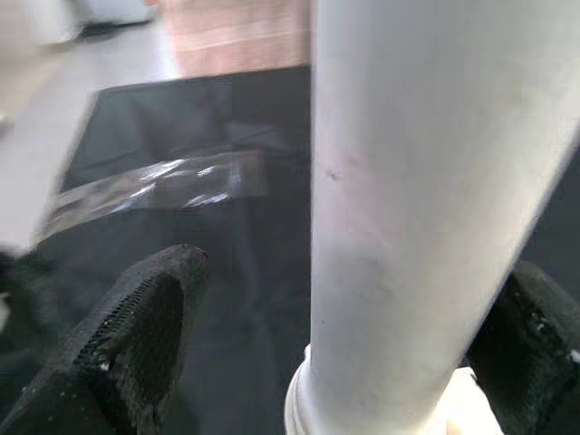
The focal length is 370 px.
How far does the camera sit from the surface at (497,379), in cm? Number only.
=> 7.0
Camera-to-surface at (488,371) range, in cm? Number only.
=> 7.3
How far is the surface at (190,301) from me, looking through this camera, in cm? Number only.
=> 8.1
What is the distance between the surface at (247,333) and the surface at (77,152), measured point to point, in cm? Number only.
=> 29.4
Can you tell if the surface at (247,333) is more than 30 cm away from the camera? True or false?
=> false
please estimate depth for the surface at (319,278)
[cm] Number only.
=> 6.8
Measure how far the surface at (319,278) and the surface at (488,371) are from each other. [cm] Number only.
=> 4.0
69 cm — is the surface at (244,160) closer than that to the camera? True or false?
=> true
